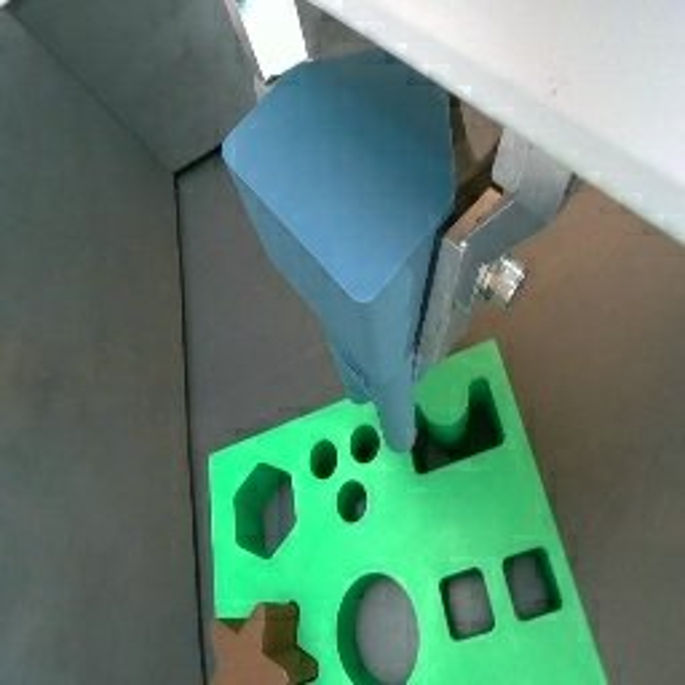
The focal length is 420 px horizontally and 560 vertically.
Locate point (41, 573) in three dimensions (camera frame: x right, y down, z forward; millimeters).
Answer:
(-212, 124, 300)

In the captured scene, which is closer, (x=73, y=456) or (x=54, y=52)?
(x=73, y=456)

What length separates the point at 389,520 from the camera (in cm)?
28.1

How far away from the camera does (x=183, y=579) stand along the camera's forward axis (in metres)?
0.349

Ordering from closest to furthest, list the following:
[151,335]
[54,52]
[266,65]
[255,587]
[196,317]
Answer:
[266,65]
[255,587]
[151,335]
[196,317]
[54,52]

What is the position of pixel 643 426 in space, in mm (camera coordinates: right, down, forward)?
(222, 44, 298)

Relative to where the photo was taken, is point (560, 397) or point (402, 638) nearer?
point (402, 638)

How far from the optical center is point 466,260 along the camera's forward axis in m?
0.112

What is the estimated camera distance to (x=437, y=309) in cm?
13.4

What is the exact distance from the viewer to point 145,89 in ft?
1.653

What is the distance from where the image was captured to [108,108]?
51.0cm

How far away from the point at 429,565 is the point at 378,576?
5.0 centimetres

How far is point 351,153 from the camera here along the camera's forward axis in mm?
128

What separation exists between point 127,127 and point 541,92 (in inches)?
22.15

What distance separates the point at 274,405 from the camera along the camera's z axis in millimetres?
392

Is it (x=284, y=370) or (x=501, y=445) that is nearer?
(x=501, y=445)

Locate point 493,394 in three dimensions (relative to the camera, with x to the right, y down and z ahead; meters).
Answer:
(0.109, 0.025, 0.287)

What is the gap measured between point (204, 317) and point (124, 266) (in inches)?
3.58

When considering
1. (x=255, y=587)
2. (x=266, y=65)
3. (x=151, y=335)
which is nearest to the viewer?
(x=266, y=65)

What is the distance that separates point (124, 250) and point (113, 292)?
4.6cm

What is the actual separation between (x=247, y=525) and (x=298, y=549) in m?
0.059

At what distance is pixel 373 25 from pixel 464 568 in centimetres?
24.5

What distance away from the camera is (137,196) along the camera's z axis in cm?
48.2
